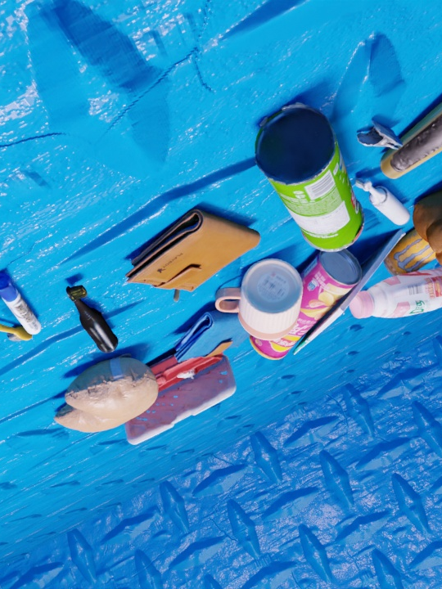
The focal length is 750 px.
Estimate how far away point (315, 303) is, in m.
1.069
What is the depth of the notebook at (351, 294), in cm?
114.7
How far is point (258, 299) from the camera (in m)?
0.953
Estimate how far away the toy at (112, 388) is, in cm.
108.6
